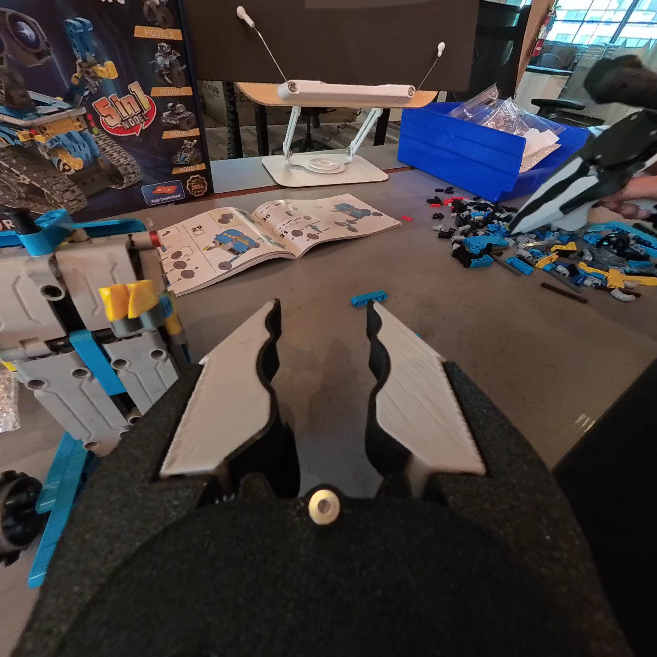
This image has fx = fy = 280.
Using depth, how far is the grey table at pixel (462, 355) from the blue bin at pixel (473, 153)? around 0.440 meters
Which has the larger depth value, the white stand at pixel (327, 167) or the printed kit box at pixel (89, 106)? the white stand
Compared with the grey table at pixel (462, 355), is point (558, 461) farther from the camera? no
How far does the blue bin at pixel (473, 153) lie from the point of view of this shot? around 0.491 meters
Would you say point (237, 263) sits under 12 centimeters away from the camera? no
